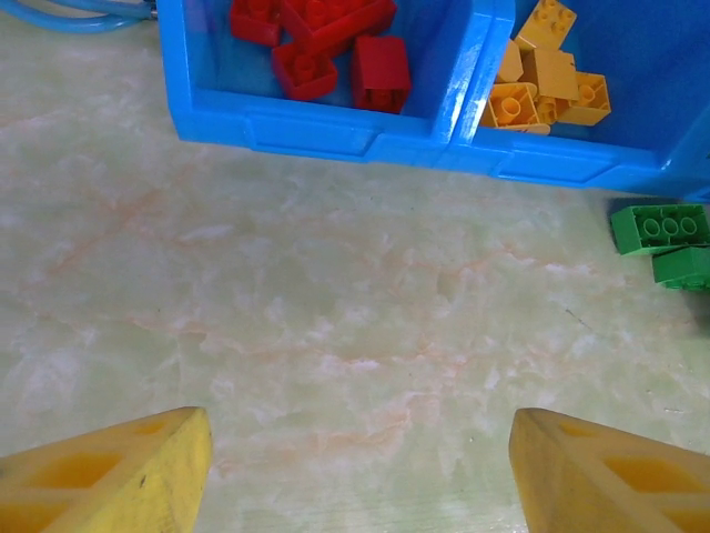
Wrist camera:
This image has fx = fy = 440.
[request] Viewing this photo on a small screen that starts at the top and scrolls down, which of the green lego at (x=647, y=230) or the red lego at (x=381, y=80) comes into view first?
[reply] the red lego
[request] Reading the image line by line, starting at the top like a page of text, which of the green lego at (x=647, y=230) or the orange lego at (x=546, y=28) comes earlier?
[reply] the orange lego
[request] To guide a person at the camera from the red lego at (x=381, y=80) to the green lego at (x=647, y=230), do I say go right or left?
[reply] right
[request] Which horizontal direction in the camera image points from the red lego at (x=381, y=80) toward the orange lego at (x=546, y=28): right or left?
[reply] right
[request] If the image were cropped to keep only x < width / 2, would the orange lego at (x=546, y=28) be cut out?
[reply] yes
[request] If this photo were flipped vertically, which side would the green lego at (x=647, y=230) be on, left or right?
[reply] right
